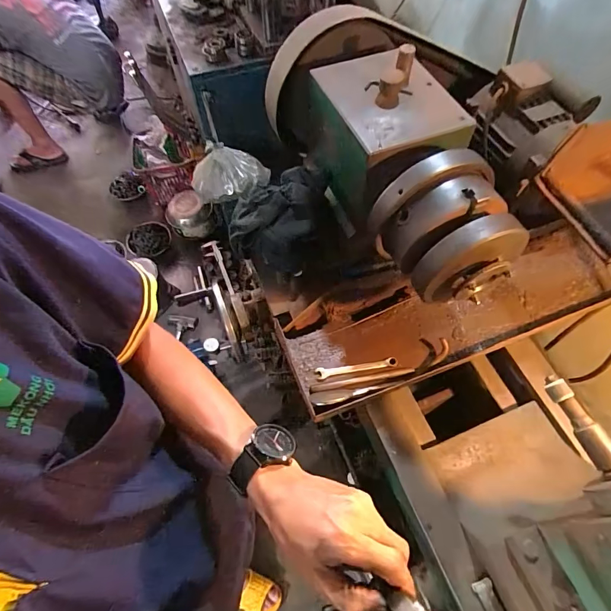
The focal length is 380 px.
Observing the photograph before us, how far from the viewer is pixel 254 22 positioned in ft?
3.246

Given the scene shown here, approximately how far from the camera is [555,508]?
494mm

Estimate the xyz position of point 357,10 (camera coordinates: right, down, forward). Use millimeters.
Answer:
(81, -455, 592)

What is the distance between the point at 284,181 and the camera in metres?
0.657

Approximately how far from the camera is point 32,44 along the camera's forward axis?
1.656 m

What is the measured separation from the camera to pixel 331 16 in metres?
0.580

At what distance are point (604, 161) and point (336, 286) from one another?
464 mm

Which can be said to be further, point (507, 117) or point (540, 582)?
point (507, 117)

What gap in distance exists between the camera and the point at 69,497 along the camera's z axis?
256mm

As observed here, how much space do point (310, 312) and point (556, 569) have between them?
1.537 ft

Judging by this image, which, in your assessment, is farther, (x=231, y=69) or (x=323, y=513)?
(x=231, y=69)

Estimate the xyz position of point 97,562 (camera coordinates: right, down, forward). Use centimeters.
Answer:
(-15.1, 18.6, 27.8)

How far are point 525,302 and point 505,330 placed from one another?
75 mm

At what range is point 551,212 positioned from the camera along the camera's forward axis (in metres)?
0.681

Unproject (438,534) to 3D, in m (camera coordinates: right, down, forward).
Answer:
(0.182, 0.314, 0.526)

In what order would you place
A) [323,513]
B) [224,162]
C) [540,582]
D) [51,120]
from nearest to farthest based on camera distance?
[323,513], [540,582], [224,162], [51,120]

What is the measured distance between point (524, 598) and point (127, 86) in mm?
2560

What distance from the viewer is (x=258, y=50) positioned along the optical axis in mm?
995

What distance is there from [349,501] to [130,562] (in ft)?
0.607

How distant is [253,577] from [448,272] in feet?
3.527

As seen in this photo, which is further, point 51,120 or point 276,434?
point 51,120

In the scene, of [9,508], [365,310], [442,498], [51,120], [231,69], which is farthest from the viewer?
[51,120]

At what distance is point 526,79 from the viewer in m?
0.684
